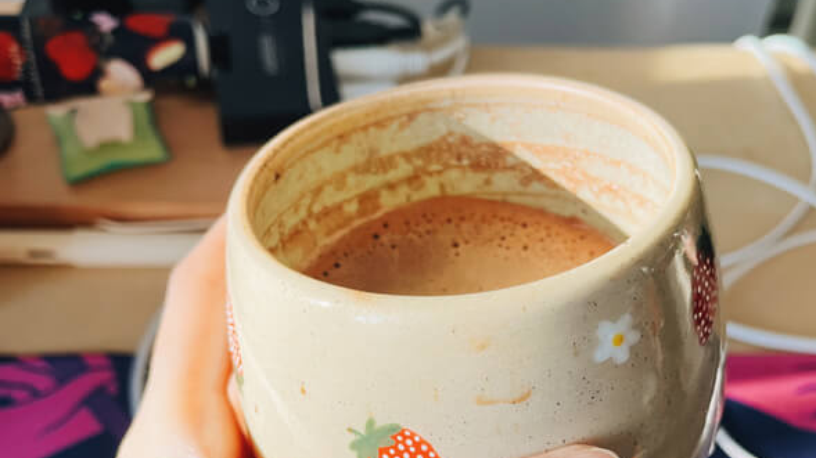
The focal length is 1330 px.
- the ceramic mug seen at (477, 349) camera depth: 22.1 centimeters
